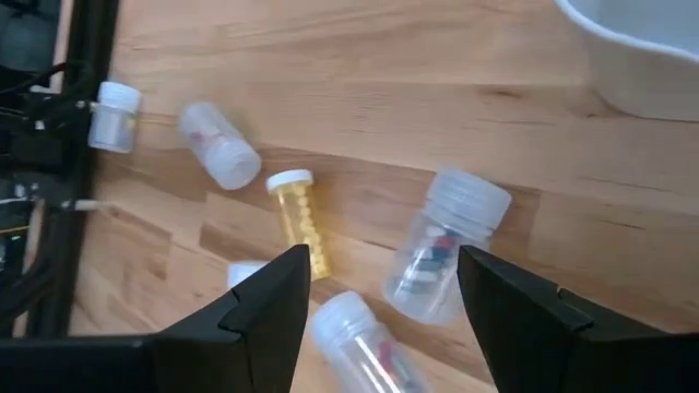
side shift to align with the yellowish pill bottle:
47 mm to the left
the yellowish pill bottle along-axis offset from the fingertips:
95 mm
